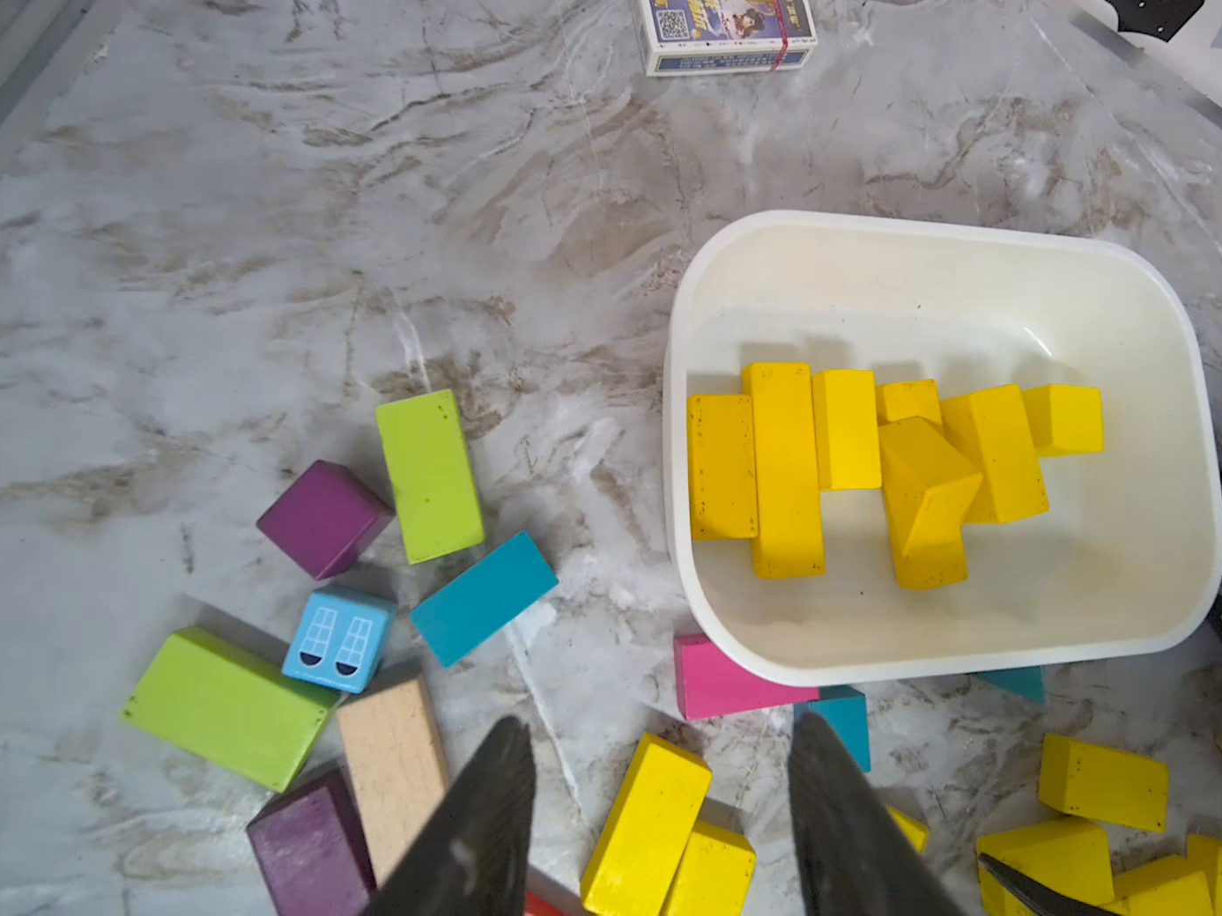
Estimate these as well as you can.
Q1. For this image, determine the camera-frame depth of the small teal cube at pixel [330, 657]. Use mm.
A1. 211

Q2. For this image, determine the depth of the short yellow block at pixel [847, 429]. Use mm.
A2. 255

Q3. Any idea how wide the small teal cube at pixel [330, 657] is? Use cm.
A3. 2.9

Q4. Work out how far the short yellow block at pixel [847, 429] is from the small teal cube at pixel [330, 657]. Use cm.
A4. 21.5

